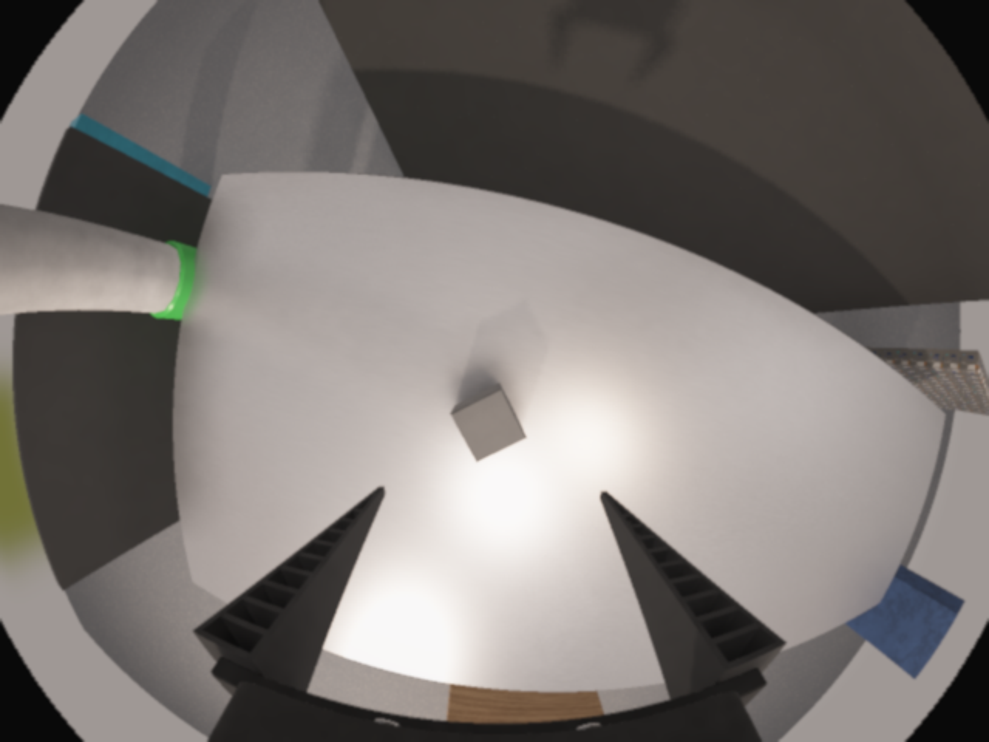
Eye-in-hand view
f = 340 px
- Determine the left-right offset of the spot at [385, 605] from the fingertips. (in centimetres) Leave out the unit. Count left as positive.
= 11.6
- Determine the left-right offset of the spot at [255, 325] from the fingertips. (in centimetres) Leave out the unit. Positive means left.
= 23.2
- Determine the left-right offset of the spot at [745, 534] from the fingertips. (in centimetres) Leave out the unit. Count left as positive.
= -30.0
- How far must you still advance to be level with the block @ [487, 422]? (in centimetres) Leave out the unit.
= 10.6
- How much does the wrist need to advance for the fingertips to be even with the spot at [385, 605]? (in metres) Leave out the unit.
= 0.115
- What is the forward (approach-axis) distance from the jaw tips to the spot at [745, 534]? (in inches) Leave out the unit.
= 5.2
